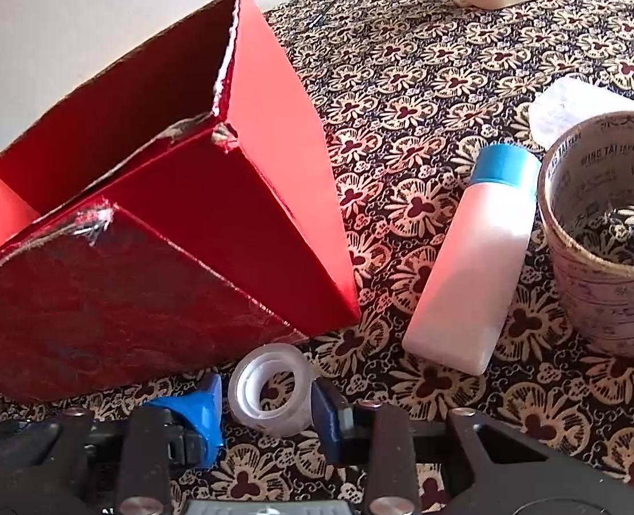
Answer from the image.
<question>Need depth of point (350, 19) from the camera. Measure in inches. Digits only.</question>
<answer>17.3</answer>
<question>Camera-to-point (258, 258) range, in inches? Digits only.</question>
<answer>6.4</answer>
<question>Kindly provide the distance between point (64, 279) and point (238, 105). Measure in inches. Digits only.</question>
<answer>4.0</answer>
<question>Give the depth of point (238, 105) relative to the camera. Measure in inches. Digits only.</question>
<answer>5.4</answer>
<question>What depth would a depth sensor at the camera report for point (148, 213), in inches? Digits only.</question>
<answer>5.5</answer>
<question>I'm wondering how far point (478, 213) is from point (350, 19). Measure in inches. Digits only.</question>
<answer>13.9</answer>
